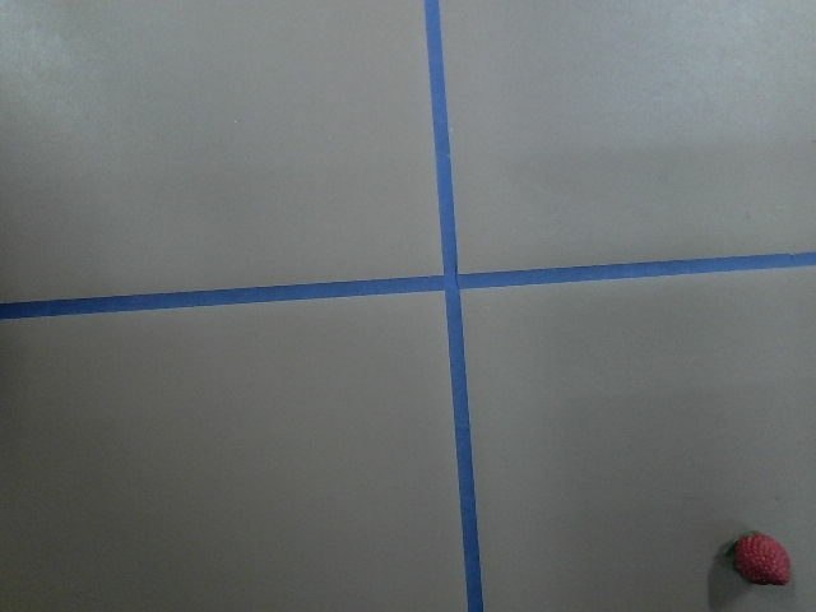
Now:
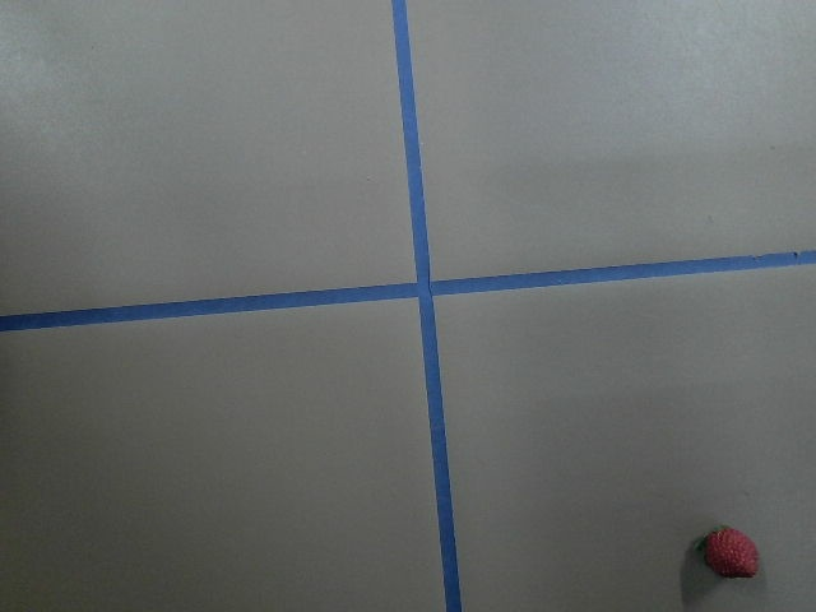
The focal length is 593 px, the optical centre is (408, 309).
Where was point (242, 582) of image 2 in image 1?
[259, 580]
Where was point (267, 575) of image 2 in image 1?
[284, 573]
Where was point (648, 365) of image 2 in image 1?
[680, 365]
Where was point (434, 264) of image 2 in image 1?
[461, 256]
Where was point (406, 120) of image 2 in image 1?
[435, 105]
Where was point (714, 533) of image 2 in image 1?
[745, 539]
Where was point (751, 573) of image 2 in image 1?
[783, 580]
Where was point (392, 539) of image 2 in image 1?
[413, 539]
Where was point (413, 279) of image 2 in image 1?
[440, 272]
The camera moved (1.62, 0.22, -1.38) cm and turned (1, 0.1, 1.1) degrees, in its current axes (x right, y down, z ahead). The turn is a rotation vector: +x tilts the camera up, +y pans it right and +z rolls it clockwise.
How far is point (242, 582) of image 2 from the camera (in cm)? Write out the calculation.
In image 1: (259, 580)
Lens distortion: small
Without the rotation = (259, 580) rotated by (-1, -0.1, -1.1) degrees = (262, 596)
Disparity in x = 262 - 242 = 20 px
Pixels from centre = 262 - 408 = -146 px
Depth = (focal length × move right - pixels from centre × move ahead) / disparity = (593 × 1.62 - (-146) × (-1.38)) / 20 = (960.66 - 201.48) / 20 = 759.18 / 20 = 38.0 cm
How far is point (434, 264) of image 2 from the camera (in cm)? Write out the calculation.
In image 1: (461, 256)
Lens distortion: small
Without the rotation = (461, 256) rotated by (-1, -0.1, -1.1) degrees = (459, 265)
Disparity in x = 459 - 434 = 25 px
Pixels from centre = 459 - 408 = 51 px
Depth = (focal length × move right - pixels from centre × move ahead) / disparity = (593 × 1.62 - 51 × (-1.38)) / 25 = (960.66 - (-70.38)) / 25 = 1031.04 / 25 = 41.2 cm
